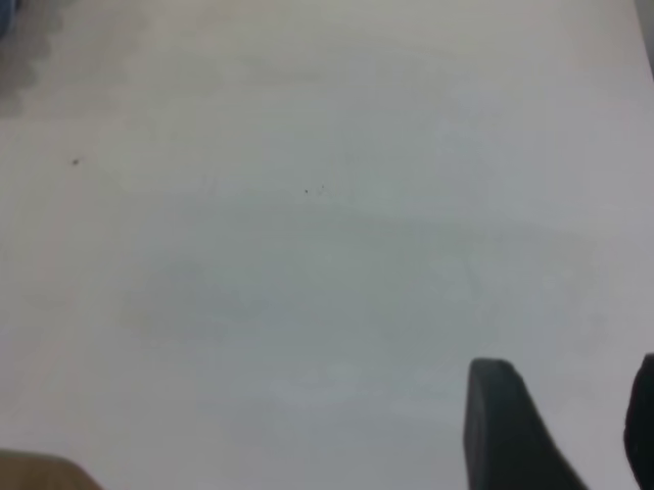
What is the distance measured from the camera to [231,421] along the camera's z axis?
0.43 m

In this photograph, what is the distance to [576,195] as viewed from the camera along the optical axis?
0.52m

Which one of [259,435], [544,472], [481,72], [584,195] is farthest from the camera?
[481,72]

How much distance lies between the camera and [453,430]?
424mm

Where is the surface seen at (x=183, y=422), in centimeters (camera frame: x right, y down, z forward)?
(-9.5, 11.8, 42.8)

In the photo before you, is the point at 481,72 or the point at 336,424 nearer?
the point at 336,424

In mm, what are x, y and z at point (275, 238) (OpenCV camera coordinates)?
(-37, -10, 505)

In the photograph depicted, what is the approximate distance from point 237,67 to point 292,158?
125mm

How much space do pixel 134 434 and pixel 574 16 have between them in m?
0.57

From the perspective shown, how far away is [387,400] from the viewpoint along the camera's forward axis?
435mm

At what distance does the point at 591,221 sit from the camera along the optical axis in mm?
510

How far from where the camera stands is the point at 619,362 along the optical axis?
1.468 ft

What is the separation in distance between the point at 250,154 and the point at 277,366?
19.9 centimetres

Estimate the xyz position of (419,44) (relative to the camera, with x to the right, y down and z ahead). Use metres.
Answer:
(0.097, -0.204, 0.619)

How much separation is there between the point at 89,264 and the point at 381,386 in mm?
246

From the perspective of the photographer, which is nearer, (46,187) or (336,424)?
(336,424)

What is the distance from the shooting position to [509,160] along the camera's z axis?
544 mm

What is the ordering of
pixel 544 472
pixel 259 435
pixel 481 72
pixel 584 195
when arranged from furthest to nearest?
pixel 481 72 > pixel 584 195 > pixel 259 435 > pixel 544 472

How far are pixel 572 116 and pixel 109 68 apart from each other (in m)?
0.44

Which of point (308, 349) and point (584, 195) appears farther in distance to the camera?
point (584, 195)

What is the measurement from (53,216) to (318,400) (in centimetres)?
26.8

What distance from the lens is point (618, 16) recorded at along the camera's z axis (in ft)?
2.09

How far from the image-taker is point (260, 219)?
514mm
